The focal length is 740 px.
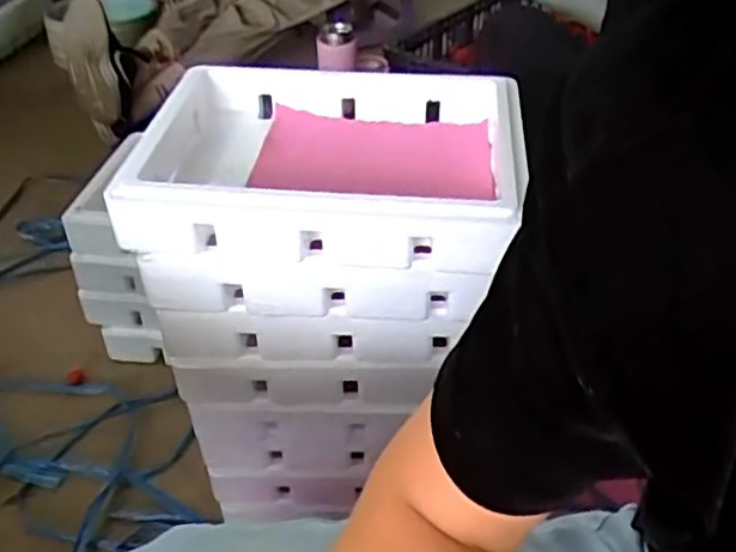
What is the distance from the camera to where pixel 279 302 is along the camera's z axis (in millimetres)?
652

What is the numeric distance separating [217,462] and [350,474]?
0.150 meters

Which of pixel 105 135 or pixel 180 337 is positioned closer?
pixel 180 337

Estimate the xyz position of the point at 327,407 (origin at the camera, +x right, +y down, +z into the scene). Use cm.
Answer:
(-4.1, 13.3, 74.6)

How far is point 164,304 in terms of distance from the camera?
66.5cm

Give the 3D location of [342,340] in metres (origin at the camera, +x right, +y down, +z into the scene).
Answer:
(-0.023, 0.060, 0.686)

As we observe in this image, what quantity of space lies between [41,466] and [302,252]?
1.961 feet

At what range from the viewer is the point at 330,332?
0.678 metres

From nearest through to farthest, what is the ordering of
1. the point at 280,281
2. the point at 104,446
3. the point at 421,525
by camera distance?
the point at 421,525
the point at 280,281
the point at 104,446

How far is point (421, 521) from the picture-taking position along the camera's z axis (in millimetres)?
347

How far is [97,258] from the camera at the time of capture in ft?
3.467

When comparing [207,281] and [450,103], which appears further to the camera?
[450,103]

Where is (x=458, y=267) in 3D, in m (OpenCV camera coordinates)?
(0.074, -0.007, 0.603)

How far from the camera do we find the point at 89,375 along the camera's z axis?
3.728 ft

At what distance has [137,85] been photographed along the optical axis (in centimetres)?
169.1

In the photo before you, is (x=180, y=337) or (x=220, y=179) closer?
(x=180, y=337)

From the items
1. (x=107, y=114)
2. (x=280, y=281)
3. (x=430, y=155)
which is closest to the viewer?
(x=280, y=281)

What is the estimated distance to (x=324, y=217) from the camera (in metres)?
0.591

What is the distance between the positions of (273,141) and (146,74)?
43.19 inches

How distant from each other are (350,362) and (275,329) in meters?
0.081

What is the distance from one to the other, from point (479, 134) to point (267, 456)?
417 millimetres

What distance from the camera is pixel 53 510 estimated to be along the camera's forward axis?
948mm

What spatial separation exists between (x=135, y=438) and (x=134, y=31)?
1062mm
